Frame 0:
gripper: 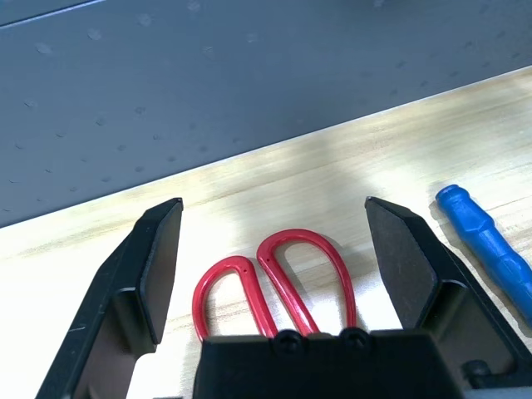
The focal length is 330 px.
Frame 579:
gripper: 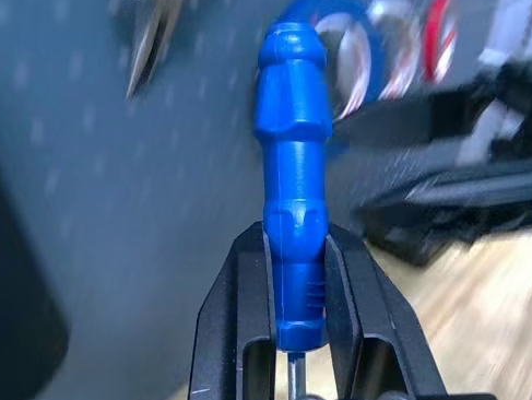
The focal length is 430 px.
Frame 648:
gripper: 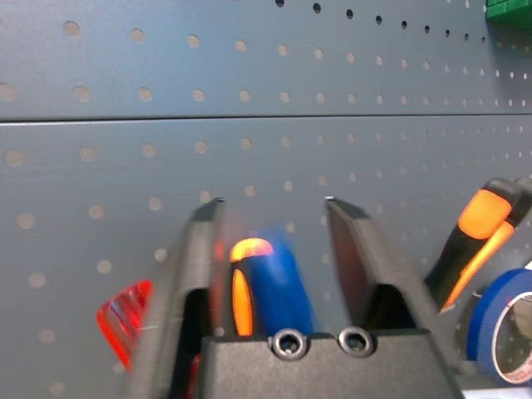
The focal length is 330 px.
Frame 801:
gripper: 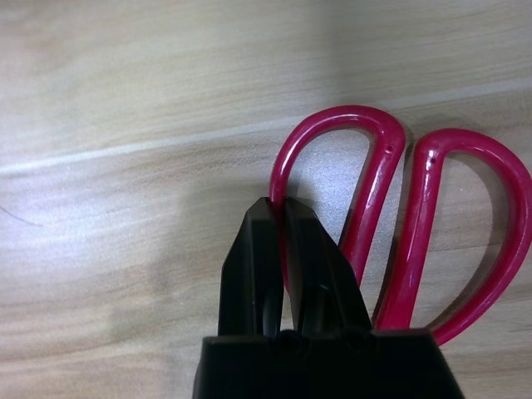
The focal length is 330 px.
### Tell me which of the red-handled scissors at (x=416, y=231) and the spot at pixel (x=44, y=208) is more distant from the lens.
the spot at pixel (x=44, y=208)

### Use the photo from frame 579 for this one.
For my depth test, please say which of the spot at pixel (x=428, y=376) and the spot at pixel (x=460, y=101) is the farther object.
the spot at pixel (x=460, y=101)

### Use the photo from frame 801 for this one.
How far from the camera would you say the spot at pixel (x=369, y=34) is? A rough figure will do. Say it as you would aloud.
fourteen centimetres

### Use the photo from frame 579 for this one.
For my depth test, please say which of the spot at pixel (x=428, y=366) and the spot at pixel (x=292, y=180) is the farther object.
the spot at pixel (x=292, y=180)

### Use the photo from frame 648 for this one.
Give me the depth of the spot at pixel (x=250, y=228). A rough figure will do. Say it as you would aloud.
eighteen centimetres

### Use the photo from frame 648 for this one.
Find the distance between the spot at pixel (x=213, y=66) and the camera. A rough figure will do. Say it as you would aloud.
sixteen centimetres

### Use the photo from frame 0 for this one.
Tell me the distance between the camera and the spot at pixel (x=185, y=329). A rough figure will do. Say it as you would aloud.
nineteen centimetres

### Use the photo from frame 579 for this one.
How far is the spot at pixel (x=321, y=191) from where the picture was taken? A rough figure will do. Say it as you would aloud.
twelve centimetres

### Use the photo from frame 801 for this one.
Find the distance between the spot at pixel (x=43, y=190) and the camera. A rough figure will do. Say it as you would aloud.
sixteen centimetres

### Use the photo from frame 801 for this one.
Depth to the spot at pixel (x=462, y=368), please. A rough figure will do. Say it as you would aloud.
fifteen centimetres

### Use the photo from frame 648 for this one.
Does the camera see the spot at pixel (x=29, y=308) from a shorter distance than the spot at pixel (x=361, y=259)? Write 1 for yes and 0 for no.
0

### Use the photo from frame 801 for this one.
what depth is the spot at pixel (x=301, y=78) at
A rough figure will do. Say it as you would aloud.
fifteen centimetres

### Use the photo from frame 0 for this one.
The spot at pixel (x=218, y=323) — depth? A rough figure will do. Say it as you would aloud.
nineteen centimetres

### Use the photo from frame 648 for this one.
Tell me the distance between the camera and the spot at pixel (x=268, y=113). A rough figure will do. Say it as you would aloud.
eighteen centimetres

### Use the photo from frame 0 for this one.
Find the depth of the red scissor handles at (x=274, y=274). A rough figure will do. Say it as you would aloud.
nineteen centimetres

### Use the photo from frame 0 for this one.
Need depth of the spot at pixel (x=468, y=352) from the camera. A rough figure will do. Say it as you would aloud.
eight centimetres

